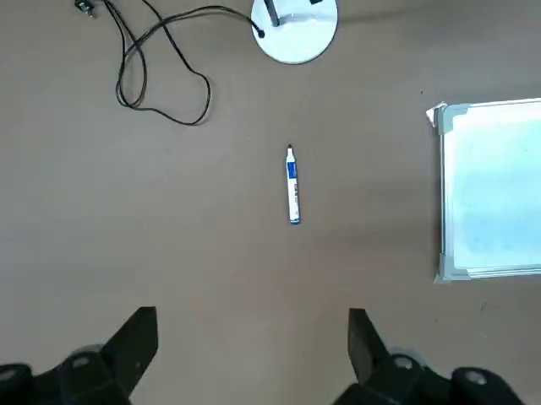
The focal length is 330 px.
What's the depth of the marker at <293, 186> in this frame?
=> Roughly 56.0 centimeters
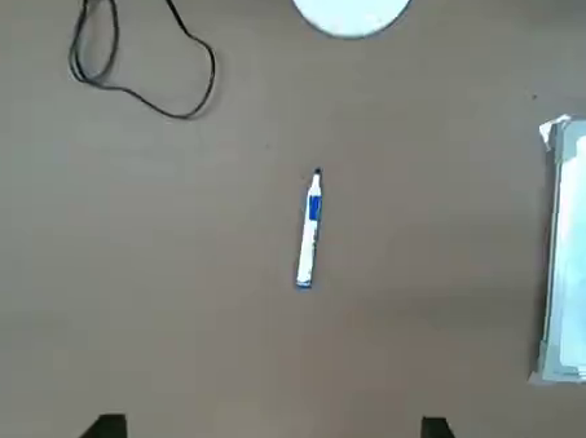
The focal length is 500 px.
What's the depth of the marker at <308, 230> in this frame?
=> Roughly 57.6 centimeters
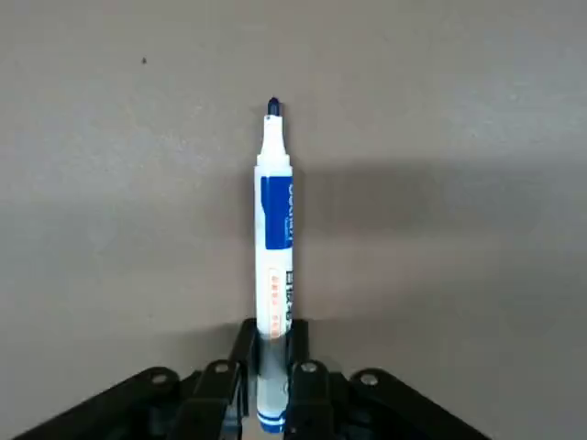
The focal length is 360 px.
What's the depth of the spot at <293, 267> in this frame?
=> Roughly 15.0 centimeters
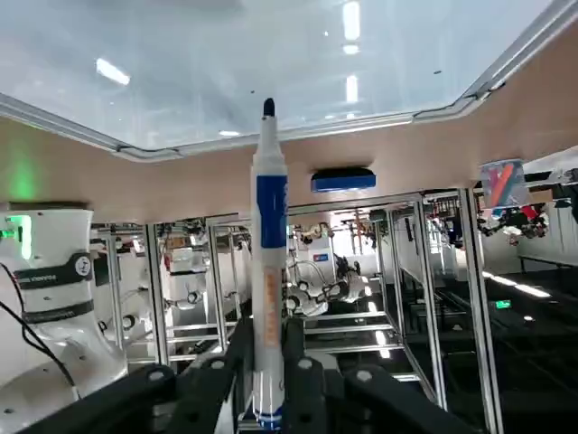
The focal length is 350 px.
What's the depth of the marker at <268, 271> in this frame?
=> Roughly 13.4 centimeters
